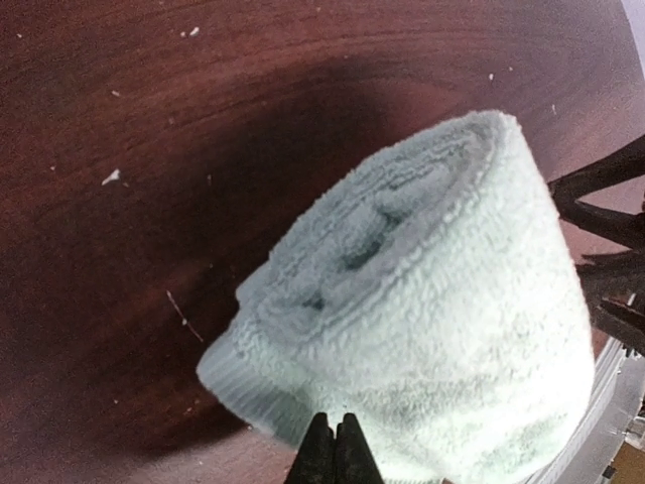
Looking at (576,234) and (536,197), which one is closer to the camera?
(536,197)

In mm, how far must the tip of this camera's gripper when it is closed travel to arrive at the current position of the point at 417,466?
35

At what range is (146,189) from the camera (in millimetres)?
81

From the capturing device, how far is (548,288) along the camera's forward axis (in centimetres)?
7.0

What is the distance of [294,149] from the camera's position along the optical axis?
0.323 feet

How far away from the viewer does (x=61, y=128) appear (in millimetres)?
67

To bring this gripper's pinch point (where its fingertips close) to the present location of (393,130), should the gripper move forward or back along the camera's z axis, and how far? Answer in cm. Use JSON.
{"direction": "forward", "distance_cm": 2.0}

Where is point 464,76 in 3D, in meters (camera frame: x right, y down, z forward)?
(0.058, -0.077, 0.127)

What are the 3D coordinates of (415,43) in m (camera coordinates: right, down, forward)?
(0.033, -0.082, 0.113)

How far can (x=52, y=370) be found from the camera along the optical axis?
72mm

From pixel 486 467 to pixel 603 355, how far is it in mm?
287

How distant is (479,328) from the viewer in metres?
0.070

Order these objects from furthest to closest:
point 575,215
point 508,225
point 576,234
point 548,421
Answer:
1. point 576,234
2. point 575,215
3. point 548,421
4. point 508,225

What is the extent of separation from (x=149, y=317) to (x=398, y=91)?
11.1 cm

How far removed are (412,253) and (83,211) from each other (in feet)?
0.273

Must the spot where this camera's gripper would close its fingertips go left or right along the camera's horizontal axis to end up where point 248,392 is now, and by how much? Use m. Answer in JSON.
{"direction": "left", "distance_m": 0.024}

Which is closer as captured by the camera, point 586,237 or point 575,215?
point 575,215

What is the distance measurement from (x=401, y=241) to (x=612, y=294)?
7.2cm

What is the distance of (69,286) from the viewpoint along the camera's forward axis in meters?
0.073

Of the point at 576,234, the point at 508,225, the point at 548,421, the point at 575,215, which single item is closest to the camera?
the point at 508,225

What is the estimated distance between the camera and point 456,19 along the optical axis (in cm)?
12.2

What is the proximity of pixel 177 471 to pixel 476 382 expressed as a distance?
10.0cm

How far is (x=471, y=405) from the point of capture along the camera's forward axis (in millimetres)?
80

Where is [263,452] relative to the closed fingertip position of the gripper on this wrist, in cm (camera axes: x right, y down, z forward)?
(-2.5, 1.9, 1.3)

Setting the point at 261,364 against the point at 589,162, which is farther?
the point at 589,162

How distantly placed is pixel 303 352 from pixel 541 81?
198 mm

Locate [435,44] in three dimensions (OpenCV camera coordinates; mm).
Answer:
(43, -86, 118)
